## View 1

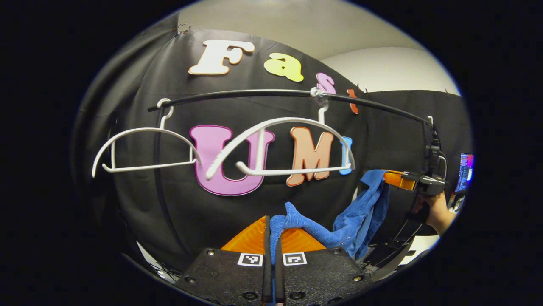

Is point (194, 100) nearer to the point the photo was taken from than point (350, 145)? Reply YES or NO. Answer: YES
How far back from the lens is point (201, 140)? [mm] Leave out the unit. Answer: 448
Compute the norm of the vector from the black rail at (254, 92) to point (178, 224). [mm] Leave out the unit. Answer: 608
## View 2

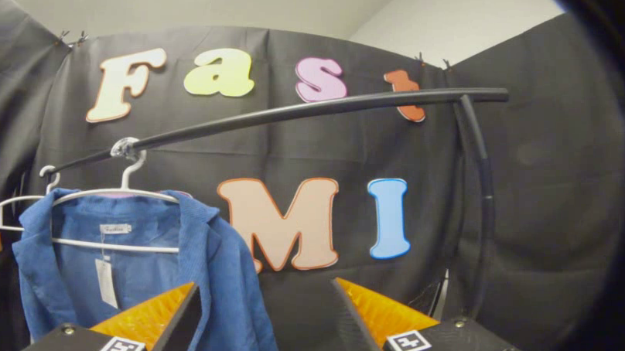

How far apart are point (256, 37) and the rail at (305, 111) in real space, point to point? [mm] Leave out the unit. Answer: 844
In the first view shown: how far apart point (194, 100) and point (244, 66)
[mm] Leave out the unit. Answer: 411
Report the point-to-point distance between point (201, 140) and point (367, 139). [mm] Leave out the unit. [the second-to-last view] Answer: 1248
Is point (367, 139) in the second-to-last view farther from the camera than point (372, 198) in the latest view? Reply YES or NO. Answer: YES
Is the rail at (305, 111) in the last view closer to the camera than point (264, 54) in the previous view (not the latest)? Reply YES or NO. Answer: YES
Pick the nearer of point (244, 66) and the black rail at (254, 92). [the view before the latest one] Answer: black rail at (254, 92)
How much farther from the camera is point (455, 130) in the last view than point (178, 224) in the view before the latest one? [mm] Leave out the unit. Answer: 609
